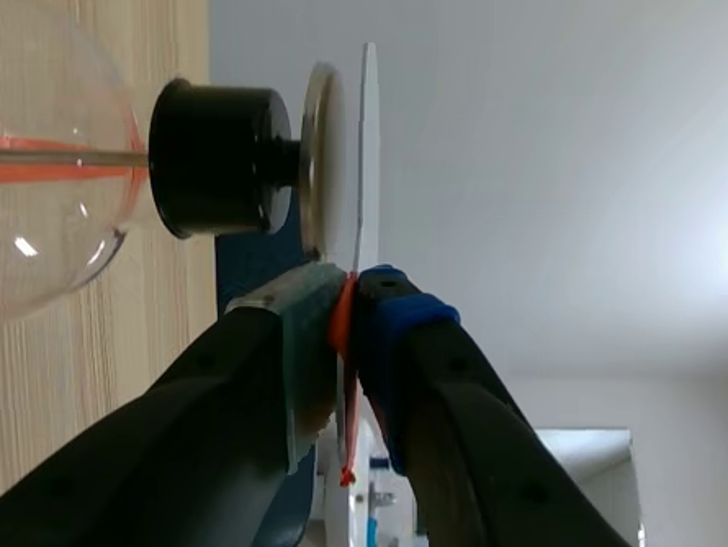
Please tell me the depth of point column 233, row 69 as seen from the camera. 4.2 ft or so.
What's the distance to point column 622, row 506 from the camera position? About 8.3 ft from the camera.
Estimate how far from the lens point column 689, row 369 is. About 8.2 ft.
